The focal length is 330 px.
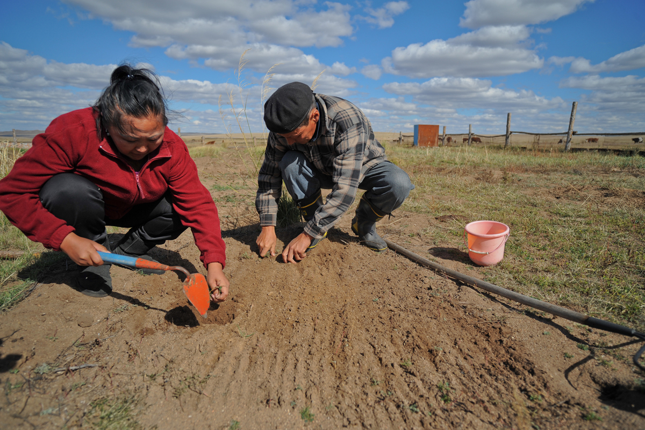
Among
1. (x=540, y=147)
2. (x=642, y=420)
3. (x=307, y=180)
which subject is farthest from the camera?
(x=540, y=147)

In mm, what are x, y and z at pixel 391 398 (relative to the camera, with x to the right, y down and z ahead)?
(250, 668, 1221)

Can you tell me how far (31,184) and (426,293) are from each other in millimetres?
1952

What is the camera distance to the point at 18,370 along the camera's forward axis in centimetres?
126

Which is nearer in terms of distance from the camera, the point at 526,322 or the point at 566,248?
the point at 526,322

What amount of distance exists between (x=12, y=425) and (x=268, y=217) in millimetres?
1537

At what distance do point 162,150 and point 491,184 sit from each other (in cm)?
444

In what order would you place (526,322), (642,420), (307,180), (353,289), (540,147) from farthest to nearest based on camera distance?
(540,147) → (307,180) → (353,289) → (526,322) → (642,420)

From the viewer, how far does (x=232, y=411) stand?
1.20 meters

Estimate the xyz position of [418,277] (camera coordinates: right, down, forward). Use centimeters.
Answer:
(58, 37, 201)

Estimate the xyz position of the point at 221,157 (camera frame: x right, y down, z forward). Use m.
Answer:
(-2.55, -1.46, 8.46)

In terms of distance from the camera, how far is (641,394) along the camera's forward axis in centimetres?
109

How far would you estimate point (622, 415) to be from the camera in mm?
1036

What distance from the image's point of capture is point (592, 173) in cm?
541

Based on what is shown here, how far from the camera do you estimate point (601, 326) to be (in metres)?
1.34

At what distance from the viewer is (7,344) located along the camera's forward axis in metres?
1.36

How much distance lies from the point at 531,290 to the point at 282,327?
136 cm

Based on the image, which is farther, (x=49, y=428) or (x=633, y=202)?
(x=633, y=202)

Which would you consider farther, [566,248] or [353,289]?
[566,248]

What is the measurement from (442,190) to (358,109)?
2.81m

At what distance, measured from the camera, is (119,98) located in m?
1.35

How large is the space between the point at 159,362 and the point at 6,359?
551 mm

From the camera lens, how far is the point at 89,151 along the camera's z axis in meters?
1.51
